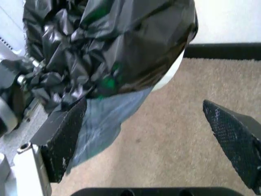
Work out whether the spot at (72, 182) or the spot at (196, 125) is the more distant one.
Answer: the spot at (72, 182)
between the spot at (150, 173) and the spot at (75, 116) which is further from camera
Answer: the spot at (150, 173)
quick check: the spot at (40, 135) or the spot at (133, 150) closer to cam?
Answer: the spot at (40, 135)
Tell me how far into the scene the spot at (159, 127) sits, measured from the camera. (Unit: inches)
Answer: 18.7 in
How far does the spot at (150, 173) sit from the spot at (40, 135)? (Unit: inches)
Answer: 15.8 in
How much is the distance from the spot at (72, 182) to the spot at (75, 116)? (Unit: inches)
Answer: 19.7 in
